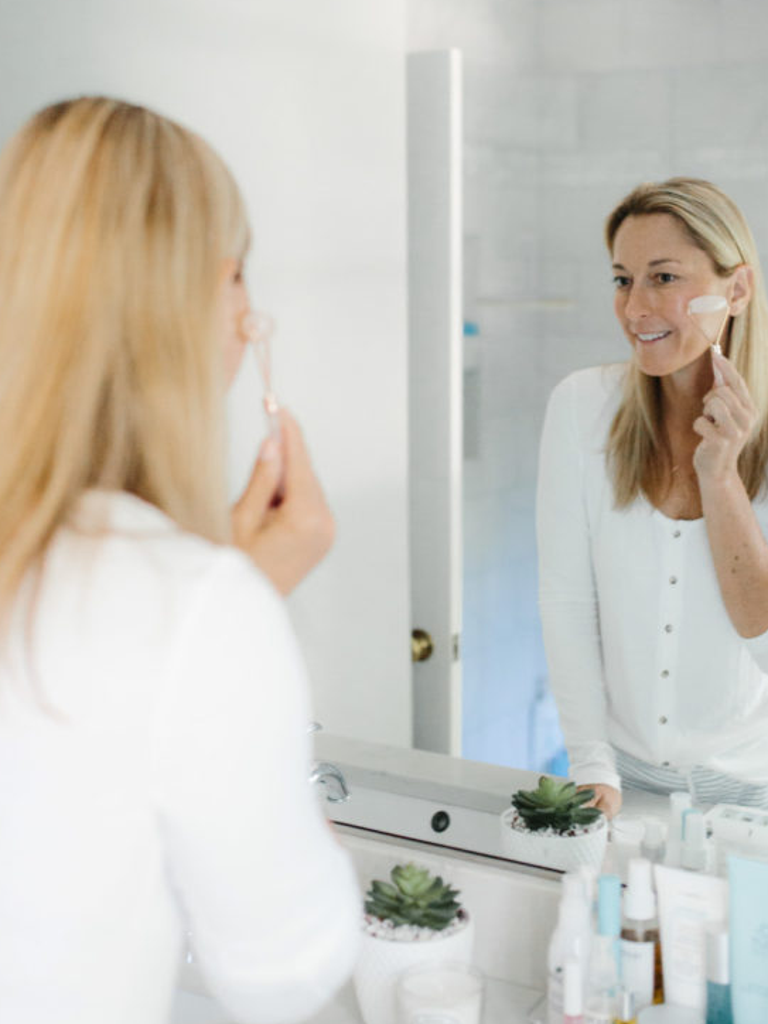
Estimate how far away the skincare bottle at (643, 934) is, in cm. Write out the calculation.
Edge pixels: (634, 859), (643, 1008)
Physical span ~ 13.2 cm
Apparent span = sqrt((643 - 634)**2 + (1008 - 859)**2) = 149 px
Focal length ~ 1320 px
Depth = focal length * physical span / apparent span = 1320 * 13.2 / 149 = 116.9 cm
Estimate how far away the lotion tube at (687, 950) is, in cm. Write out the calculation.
Edge pixels: (694, 871), (694, 1012)
Physical span ~ 12.1 cm
Apparent span = 1012 - 871 = 141 px
Depth = focal length * physical span / apparent span = 1320 * 12.1 / 141 = 113.3 cm
